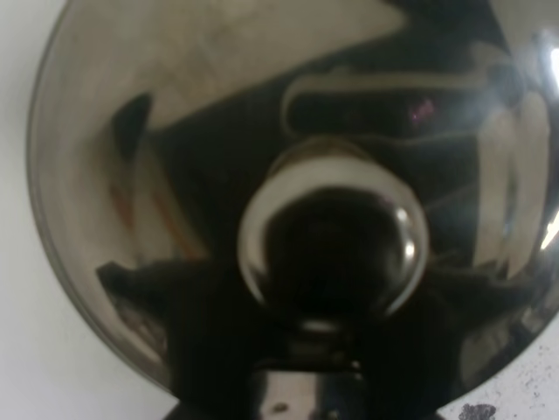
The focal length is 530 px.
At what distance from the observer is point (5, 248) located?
0.187 metres

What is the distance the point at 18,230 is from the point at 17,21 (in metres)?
0.070

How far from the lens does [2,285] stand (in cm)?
18.9

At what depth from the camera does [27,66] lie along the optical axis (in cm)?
17.7

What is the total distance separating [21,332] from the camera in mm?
191

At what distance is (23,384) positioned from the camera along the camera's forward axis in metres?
0.194

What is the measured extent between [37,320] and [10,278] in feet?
0.057

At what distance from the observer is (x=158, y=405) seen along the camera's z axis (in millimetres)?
194

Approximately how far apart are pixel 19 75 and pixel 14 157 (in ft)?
0.090

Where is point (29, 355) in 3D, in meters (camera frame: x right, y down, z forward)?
(-0.092, 0.051, 0.193)

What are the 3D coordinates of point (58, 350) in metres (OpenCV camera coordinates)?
(-0.081, 0.049, 0.192)

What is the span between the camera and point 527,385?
18.4 cm

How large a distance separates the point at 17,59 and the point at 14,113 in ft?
0.058

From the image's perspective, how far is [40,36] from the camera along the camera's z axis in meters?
0.174
